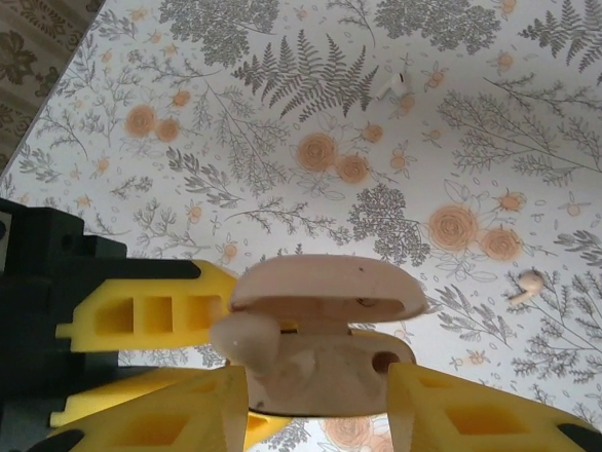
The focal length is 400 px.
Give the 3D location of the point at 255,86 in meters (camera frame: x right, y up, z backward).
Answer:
(-0.049, 0.149, -0.432)

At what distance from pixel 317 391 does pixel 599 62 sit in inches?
15.58

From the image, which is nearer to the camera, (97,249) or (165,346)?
(165,346)

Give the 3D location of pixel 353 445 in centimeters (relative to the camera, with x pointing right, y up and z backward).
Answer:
(4.5, -18.8, -33.9)

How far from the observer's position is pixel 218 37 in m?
0.458

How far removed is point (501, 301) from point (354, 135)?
0.657ft

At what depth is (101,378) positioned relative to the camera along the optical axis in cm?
12.1

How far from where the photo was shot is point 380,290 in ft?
0.325

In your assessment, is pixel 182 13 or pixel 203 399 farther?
pixel 182 13

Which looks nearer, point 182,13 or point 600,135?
point 600,135

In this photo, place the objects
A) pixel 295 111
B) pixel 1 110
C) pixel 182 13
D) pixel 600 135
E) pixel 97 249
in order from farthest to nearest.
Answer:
pixel 1 110 > pixel 182 13 > pixel 295 111 > pixel 600 135 > pixel 97 249

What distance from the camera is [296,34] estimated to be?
0.430 meters

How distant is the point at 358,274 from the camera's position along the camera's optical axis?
0.100m

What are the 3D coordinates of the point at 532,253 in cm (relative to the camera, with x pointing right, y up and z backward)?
(19.4, -2.3, -32.8)

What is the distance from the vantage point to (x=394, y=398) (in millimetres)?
84

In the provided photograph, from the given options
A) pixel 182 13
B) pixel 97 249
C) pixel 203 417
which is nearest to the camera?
pixel 203 417

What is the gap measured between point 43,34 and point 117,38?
0.130m

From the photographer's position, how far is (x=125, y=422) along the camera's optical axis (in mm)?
67

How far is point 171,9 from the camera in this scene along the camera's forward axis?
48.6cm

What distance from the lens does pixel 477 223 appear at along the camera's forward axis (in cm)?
34.5

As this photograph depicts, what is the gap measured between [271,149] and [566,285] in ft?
0.959

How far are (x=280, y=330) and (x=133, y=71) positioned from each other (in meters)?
0.472

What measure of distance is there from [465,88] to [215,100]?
259 mm
